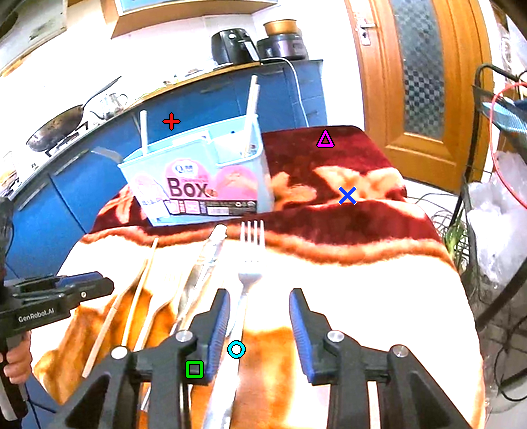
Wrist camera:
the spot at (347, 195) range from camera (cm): 28.0
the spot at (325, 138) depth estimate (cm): 42.6
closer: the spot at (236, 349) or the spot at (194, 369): spot at (194, 369)
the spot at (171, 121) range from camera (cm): 77.2
